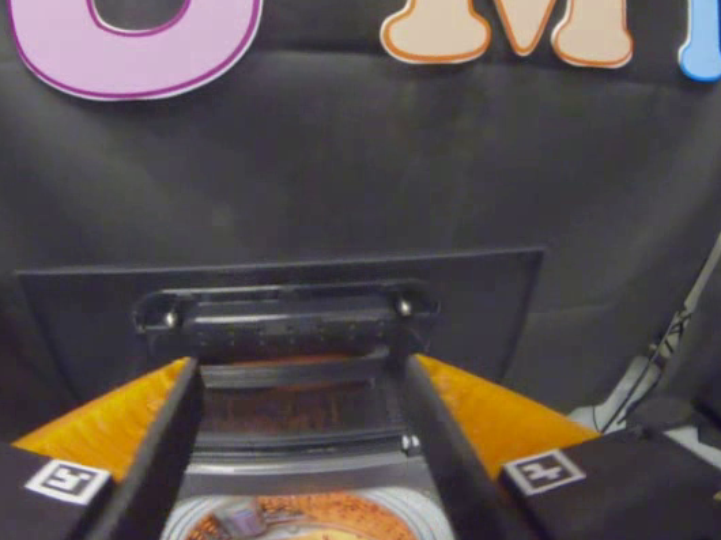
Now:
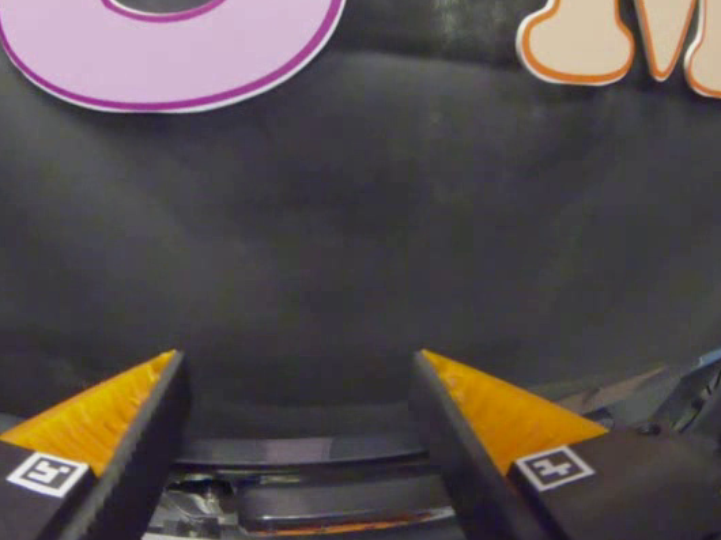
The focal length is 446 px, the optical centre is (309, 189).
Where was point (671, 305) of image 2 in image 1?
[581, 245]
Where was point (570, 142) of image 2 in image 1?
[445, 106]
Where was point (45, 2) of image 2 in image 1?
[52, 25]
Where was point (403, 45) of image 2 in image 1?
[306, 45]
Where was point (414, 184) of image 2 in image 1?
[322, 142]
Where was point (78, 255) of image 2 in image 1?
[83, 210]
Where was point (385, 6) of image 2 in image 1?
[291, 17]
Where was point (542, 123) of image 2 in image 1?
[417, 95]
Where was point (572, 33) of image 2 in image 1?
[427, 25]
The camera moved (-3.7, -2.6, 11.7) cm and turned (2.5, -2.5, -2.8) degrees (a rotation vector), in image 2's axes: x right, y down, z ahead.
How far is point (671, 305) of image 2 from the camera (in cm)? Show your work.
Same point in image 1: (581, 245)
Lens distortion: too large to triangulate
Depth ≈ 35.7 cm
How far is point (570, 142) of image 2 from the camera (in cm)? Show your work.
Same point in image 1: (445, 106)
Lens distortion: too large to triangulate
Depth ≈ 27.5 cm
